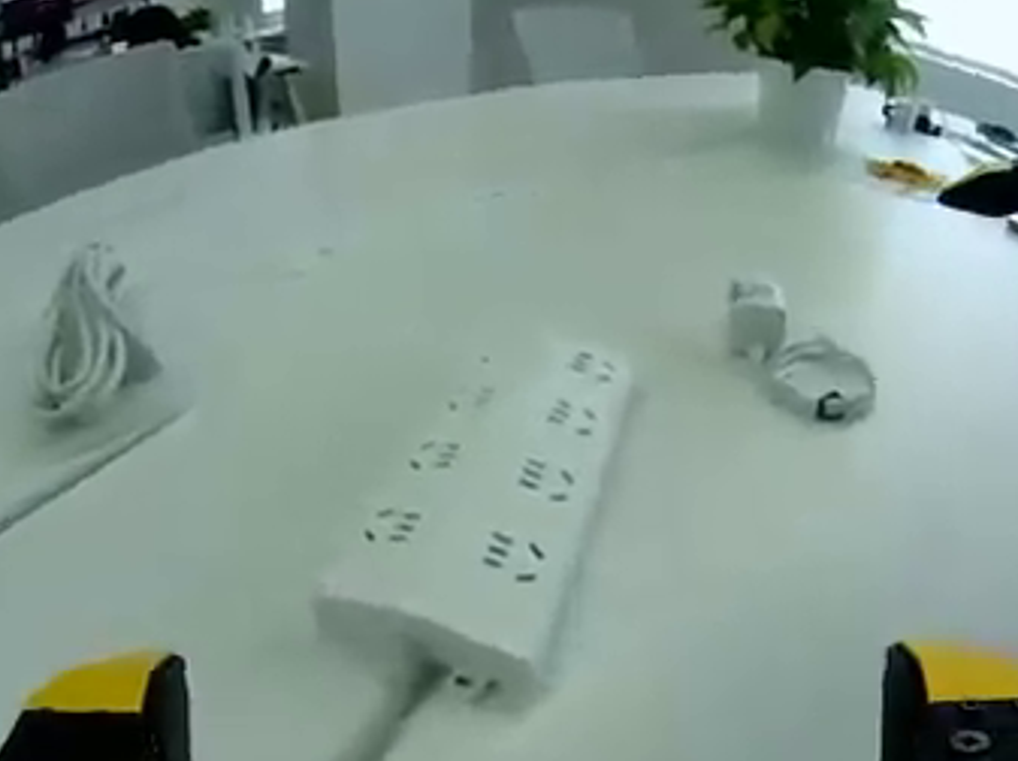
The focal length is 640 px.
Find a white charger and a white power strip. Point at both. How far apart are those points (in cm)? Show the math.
White charger: pixel (756, 318), depth: about 38.1 cm
White power strip: pixel (487, 505), depth: about 25.4 cm
Gap across the image: about 18.3 cm
Depth gap = 38.1 - 25.4 = 12.7 cm
Distance = sqrt(gap across the image^2 + depth gap^2) = sqrt(18.3^2 + 12.7^2) = 22.3 cm
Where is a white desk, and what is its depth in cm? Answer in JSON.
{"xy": [312, 255], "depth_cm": 54.1}
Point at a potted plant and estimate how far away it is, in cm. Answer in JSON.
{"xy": [817, 16], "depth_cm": 74.8}
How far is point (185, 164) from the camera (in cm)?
87.6
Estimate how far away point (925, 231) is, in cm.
59.5
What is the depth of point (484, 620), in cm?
21.2
